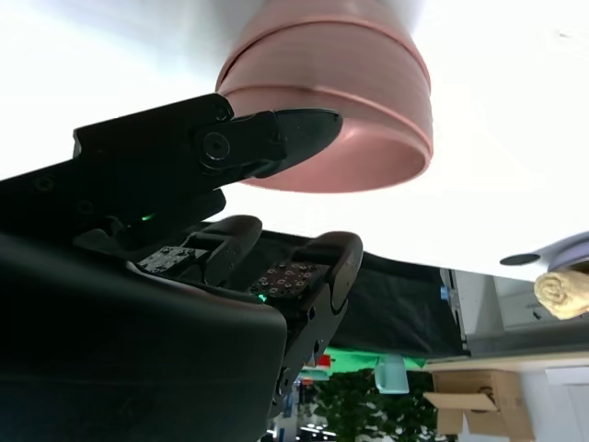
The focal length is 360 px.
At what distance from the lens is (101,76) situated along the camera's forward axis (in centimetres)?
27.1

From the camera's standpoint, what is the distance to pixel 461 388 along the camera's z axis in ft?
6.576

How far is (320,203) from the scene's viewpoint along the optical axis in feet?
1.552

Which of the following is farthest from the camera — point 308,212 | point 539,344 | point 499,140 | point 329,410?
point 329,410

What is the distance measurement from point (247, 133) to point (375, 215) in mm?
424

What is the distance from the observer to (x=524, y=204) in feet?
1.413

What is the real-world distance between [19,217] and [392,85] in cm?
13.6

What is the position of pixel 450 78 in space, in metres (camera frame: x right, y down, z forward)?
(0.118, -0.111, 0.276)

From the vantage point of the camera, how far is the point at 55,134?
33.6 cm

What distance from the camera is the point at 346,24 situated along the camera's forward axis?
6.11 inches

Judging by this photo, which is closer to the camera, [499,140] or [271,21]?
[271,21]

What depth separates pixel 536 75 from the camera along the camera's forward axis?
0.892 feet

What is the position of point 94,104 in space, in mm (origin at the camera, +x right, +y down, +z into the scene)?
(-169, -99, 300)

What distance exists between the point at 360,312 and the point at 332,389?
356.9 cm

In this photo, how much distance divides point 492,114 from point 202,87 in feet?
0.801

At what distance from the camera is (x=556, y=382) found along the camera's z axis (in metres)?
1.721

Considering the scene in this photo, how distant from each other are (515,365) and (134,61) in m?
2.025

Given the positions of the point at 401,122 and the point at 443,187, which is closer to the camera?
the point at 401,122

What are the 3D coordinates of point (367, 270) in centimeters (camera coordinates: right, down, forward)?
(17.9, 11.8, 92.0)

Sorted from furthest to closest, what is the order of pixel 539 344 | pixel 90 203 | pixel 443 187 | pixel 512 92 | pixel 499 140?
pixel 539 344 → pixel 443 187 → pixel 499 140 → pixel 512 92 → pixel 90 203

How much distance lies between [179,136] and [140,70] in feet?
0.734

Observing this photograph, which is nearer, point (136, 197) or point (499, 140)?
point (136, 197)

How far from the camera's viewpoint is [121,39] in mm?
242
